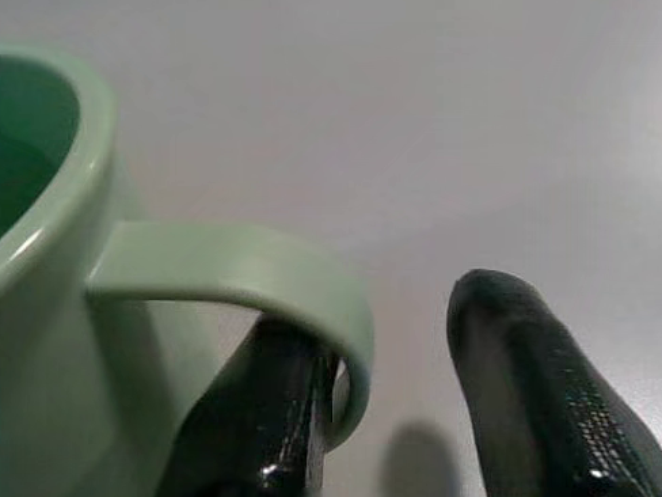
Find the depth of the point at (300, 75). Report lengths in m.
It's 0.244 m away.
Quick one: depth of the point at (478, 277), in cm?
Roughly 9.2 cm.
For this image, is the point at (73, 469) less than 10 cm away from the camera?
yes
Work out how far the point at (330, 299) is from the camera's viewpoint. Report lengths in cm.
7.6 cm from the camera.
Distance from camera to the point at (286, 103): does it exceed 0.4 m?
no
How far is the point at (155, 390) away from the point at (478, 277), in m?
Roughly 0.057 m in a straight line.
